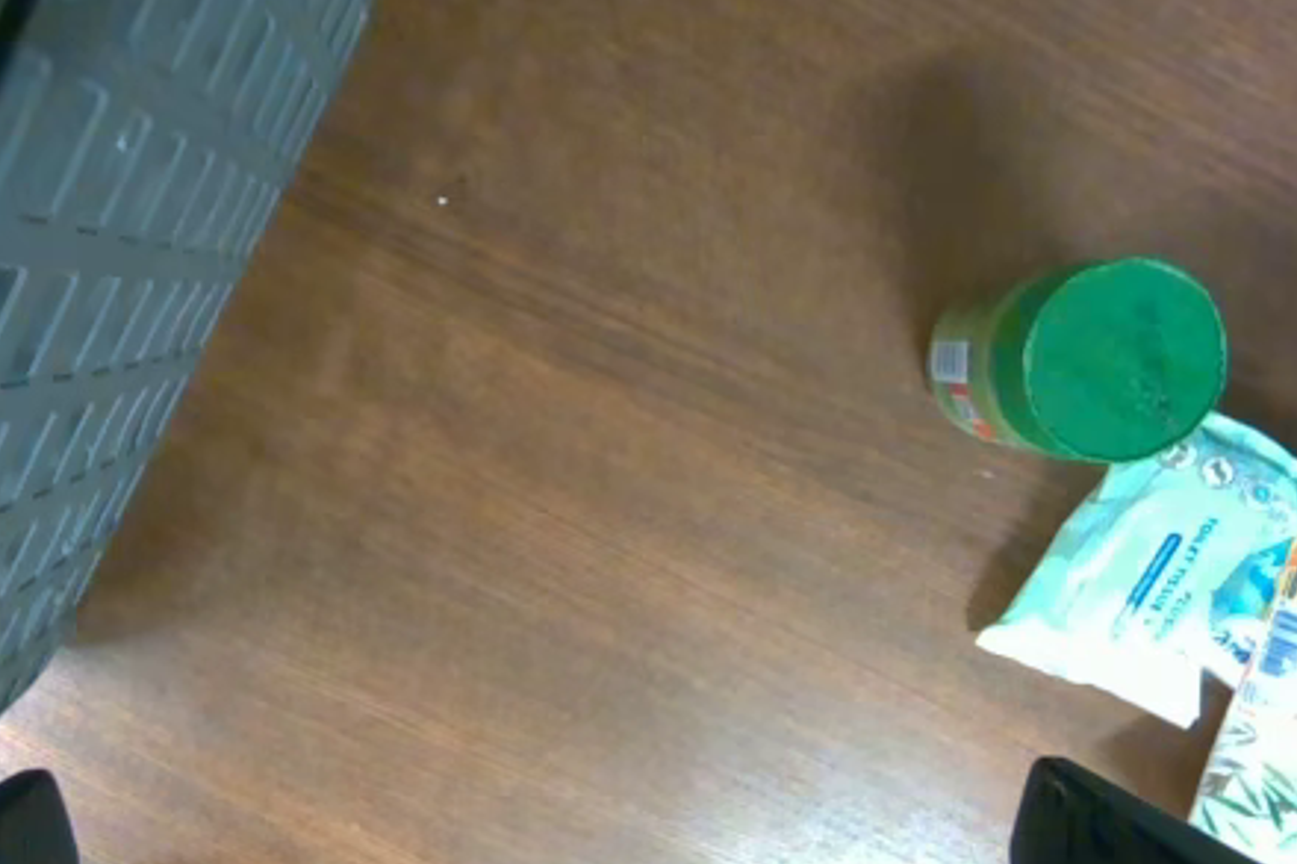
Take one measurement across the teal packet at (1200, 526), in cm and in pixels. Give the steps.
Physical size: about 11.4 cm
Edge pixels: (1083, 682), (1266, 440)
Size in pixels = sqrt((1266 - 1083)^2 + (682 - 440)^2) = 303 px
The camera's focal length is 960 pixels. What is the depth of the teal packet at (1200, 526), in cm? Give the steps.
Depth = focal length * physical size / size in pixels = 960 * 11.4 / 303 = 36.1 cm
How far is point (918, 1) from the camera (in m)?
0.367
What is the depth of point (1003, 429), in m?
0.330
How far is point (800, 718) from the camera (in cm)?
40.6
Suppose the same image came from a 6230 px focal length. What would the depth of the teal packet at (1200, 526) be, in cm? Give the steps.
Depth = focal length * physical size / size in pixels = 6230 * 11.4 / 303 = 234.4 cm
